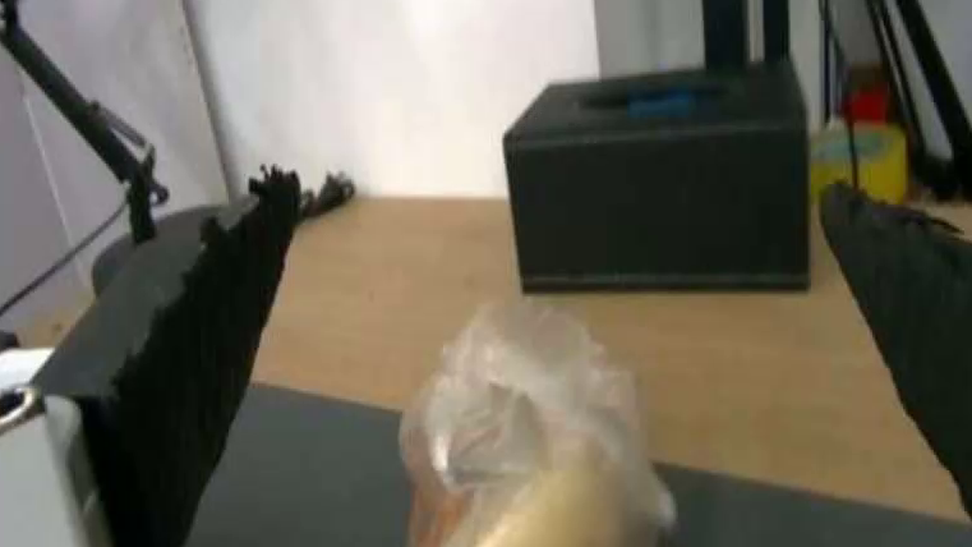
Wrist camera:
Q1. What length does the black tissue box near (664, 179) have?
A1. 19.3 centimetres

Q2. Looking at this photo, what's the depth of the black tissue box near (664, 179)?
A2. 40.7 centimetres

